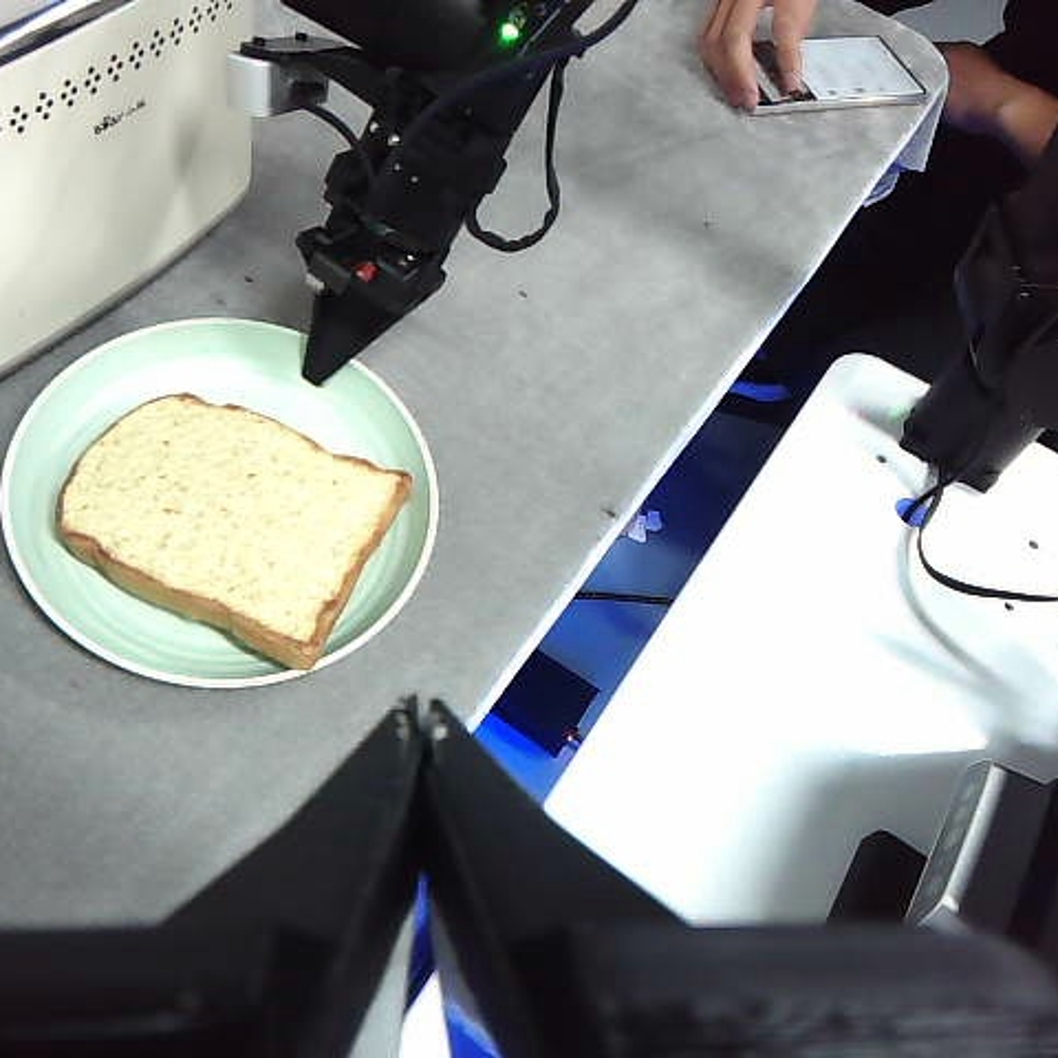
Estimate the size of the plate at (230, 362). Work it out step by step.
Physical span ≈ 19.8 cm
Opposite edges: (1, 503), (437, 503)
Apparent span = 437 − 1 = 436 px
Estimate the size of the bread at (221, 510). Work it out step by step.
Physical span ≈ 14.2 cm
Opposite edges: (89, 447), (358, 575)
Apparent span = √((358 − 89)² + (575 − 447)²) = 298 px
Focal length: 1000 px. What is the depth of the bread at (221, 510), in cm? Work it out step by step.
Depth = focal length × physical span / apparent span = 1000 × 14.2 / 298 = 47.7 cm
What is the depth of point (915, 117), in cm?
76.6
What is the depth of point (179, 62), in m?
0.460
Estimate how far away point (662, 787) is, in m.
0.447
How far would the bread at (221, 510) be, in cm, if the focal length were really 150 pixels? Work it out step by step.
Depth = focal length × physical span / apparent span = 150 × 14.2 / 298 = 7.1 cm
